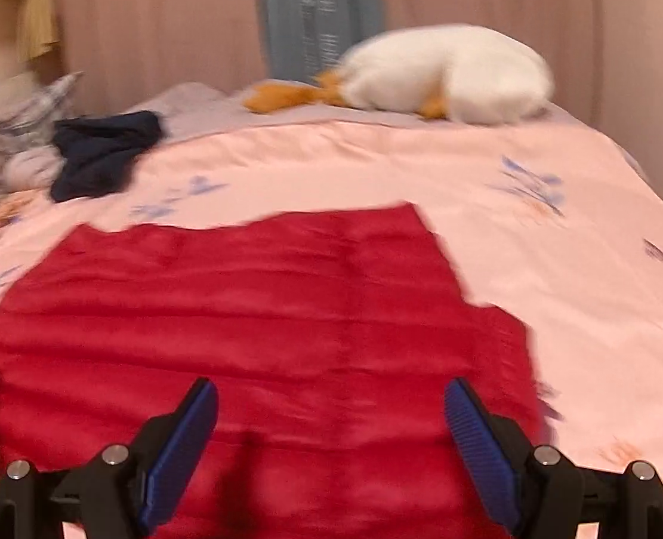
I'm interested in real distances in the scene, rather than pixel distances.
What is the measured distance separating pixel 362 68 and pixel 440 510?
835 millimetres

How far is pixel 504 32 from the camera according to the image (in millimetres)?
1025

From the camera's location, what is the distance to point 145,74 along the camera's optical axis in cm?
128.0

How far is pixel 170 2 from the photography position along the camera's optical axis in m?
1.096

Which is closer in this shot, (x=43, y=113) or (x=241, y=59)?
(x=43, y=113)

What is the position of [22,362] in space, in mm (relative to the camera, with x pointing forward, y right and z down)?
(176, -209, 60)

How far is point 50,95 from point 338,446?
1.549 metres

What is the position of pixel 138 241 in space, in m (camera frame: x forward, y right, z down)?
(0.286, -0.167, -0.026)

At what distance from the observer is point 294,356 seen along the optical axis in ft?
0.569

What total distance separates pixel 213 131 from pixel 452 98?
515mm

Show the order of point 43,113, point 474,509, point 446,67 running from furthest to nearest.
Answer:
1. point 43,113
2. point 446,67
3. point 474,509

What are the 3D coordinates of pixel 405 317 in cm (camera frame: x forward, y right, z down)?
(19.6, 4.0, 2.6)

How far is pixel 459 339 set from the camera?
183 mm

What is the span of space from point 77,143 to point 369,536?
36.65 inches

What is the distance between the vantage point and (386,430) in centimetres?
14.2

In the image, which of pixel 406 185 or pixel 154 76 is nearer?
pixel 406 185

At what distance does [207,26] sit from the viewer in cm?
116.6

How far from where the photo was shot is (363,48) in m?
0.751

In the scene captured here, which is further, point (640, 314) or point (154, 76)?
point (154, 76)

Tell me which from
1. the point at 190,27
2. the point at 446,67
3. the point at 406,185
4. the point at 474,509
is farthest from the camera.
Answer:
the point at 190,27

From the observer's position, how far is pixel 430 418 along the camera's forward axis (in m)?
0.144

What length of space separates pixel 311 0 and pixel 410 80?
769 mm

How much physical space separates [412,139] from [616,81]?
105.3cm
